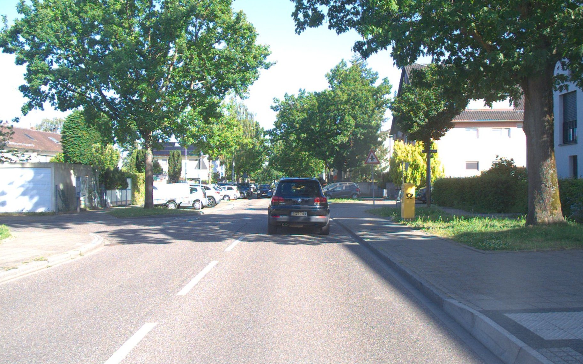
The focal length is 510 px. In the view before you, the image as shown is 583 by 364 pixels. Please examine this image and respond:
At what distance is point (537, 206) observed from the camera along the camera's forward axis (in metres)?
13.1

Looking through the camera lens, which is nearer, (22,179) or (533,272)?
(533,272)

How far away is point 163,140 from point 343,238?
58.0ft

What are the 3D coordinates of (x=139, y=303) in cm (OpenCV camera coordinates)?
(-190, 145, 645)

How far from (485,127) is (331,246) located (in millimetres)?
39028

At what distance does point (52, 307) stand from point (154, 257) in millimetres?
4297

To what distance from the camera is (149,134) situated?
27055mm

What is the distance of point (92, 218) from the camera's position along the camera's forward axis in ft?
76.6

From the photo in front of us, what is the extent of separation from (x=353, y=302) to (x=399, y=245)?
516 centimetres

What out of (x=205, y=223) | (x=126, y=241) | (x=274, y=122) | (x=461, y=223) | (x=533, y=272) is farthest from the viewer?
(x=274, y=122)

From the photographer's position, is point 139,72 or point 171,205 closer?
point 139,72

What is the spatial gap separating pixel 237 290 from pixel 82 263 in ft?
14.1

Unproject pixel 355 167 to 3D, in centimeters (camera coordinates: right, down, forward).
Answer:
(817, -171, 6579)

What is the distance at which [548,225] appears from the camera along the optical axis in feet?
41.1

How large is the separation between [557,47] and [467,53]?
3.53 metres

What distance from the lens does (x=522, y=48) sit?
1297 cm

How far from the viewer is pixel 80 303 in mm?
6478

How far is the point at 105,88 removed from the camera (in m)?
24.8

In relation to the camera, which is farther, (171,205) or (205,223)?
(171,205)

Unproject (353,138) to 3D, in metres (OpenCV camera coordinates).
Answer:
(6.43, -4.31, 53.30)

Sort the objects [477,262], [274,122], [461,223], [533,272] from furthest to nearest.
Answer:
[274,122] → [461,223] → [477,262] → [533,272]

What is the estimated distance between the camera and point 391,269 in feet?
29.5

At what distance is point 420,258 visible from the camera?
9.50m
